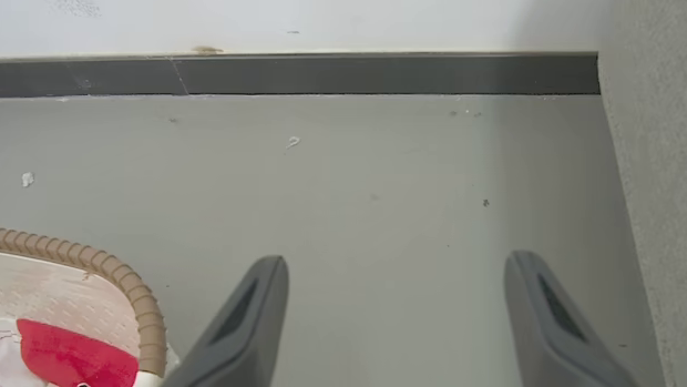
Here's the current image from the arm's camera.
[request] Range to point (301, 3)?
A: 462 mm
B: 210 mm
C: 95 mm
D: 43 mm
[reply] A: 462 mm
[request] I want to know how far point (10, 295) is from the camera.
A: 681 mm
B: 315 mm
[reply] B: 315 mm
[request] Distance, point (432, 238) to point (10, 295)?
A: 280 mm
B: 438 mm
[reply] A: 280 mm
[request] What is the depth value of point (280, 224)?
A: 270 mm
B: 447 mm
[reply] B: 447 mm
[request] Quick one: depth of point (432, 238)?
A: 423 mm
B: 287 mm
[reply] A: 423 mm
[request] the camera and point (24, 212) more than 800 mm apart?
A: No
B: Yes
[reply] A: No
[request] Estimate depth: point (208, 206).
A: 920 mm
B: 3568 mm
C: 1812 mm
D: 467 mm
[reply] D: 467 mm
[request] For this image, determine the depth of point (216, 3).
A: 472 mm
B: 319 mm
C: 699 mm
[reply] A: 472 mm
